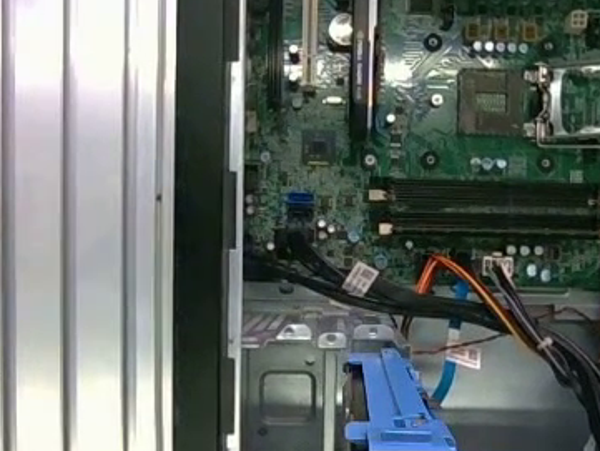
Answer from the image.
I'd like the distance from the camera to pixel (167, 30). In inches, please.
=> 17.9 inches
Please report the distance between the lens and pixel (461, 137). In inches, please.
=> 16.6 inches
Estimate how far pixel (461, 137) lies from pixel (117, 408) in the physical scene. In inches, please.
=> 11.3 inches
Estimate how far pixel (298, 172) lies from pixel (72, 446) in the physical scene. In inches, please.
=> 9.4 inches
Any idea how far pixel (167, 30) is from pixel (569, 4)? In inches, please.
=> 10.4 inches
i need the depth for pixel (72, 446)
In inches, please.
=> 17.6 inches
